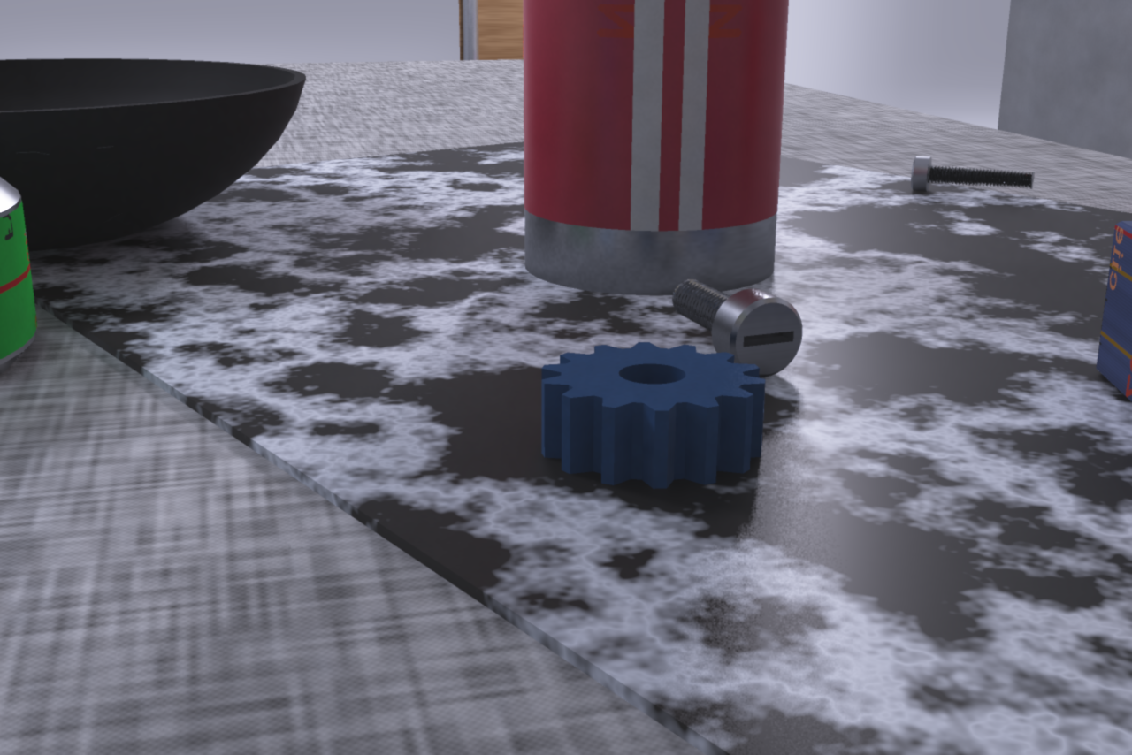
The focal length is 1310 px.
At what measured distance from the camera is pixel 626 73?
0.939 feet

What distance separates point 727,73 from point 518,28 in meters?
2.090

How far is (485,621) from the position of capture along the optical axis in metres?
0.157

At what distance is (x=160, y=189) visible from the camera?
0.329 m

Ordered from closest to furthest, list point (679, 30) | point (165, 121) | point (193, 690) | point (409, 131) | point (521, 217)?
1. point (193, 690)
2. point (679, 30)
3. point (165, 121)
4. point (521, 217)
5. point (409, 131)

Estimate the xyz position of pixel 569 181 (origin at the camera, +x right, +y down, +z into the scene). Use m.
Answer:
(0.001, -0.045, 0.300)

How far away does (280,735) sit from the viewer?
13.4cm

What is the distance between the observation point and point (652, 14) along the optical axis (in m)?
0.282

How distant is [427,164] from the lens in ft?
1.597

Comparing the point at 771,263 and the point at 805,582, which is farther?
the point at 771,263

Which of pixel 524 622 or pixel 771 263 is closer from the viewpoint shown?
pixel 524 622

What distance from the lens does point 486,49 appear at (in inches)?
91.06

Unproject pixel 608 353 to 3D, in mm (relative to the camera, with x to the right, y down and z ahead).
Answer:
(7, -4, 215)

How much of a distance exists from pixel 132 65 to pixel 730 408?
1.025 ft

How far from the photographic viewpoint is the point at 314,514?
18.7cm

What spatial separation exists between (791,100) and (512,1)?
1.655 m

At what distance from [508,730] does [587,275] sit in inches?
7.06
